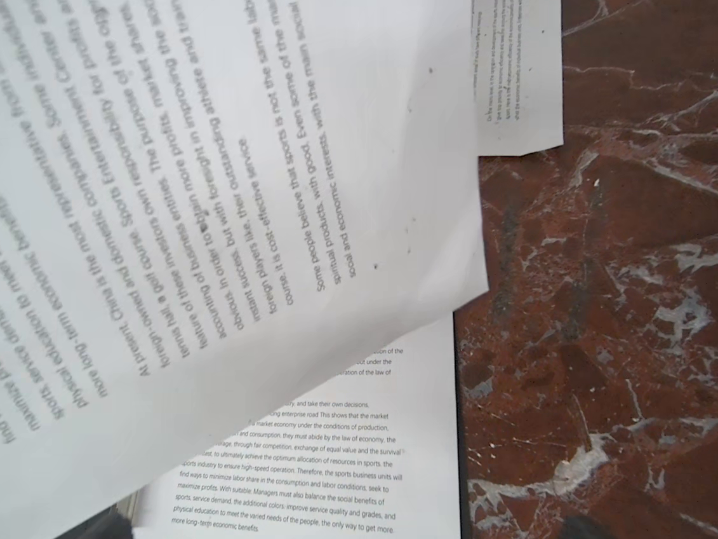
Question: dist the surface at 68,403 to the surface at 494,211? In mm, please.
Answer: 266 mm

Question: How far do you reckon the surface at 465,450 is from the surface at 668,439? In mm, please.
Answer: 102 mm

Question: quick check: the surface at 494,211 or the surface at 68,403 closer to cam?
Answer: the surface at 68,403

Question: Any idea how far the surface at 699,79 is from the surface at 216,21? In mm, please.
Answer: 337 mm

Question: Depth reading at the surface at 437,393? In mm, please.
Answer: 256 mm

